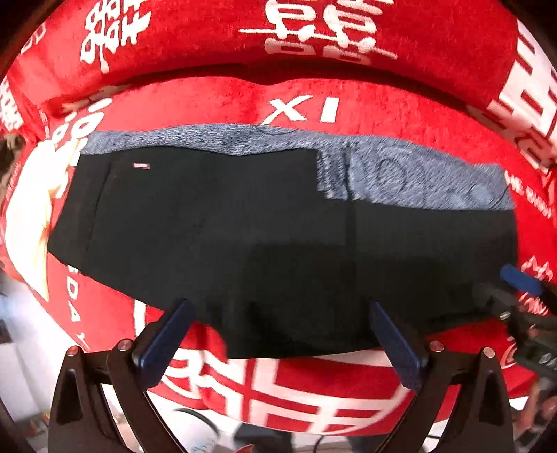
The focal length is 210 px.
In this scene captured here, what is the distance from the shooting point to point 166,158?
19.5 cm

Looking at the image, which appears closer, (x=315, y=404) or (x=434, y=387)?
(x=434, y=387)

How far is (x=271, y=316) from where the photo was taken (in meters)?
0.162

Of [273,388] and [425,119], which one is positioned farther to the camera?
[425,119]

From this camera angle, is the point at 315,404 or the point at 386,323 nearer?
the point at 386,323

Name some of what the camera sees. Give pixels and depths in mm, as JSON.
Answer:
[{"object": "pants", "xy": [244, 227], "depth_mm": 186}, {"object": "red blanket", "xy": [383, 108], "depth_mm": 216}, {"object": "small label", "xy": [142, 166], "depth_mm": 191}]

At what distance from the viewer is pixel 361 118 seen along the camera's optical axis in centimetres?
21.4

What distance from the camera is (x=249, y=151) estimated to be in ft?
0.650

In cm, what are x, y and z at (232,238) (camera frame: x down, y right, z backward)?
(0.1, -4.1, -18.5)

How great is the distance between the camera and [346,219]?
0.561 feet

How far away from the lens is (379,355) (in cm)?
15.7

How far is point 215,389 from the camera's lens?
0.190 meters

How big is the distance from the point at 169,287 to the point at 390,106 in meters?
0.332

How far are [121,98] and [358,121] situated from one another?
42.6cm

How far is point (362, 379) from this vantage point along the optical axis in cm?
15.6

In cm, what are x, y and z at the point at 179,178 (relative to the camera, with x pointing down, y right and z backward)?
(-5.9, -10.2, -19.7)

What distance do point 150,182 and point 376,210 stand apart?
223 millimetres

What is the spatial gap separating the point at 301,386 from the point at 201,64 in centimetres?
44.0
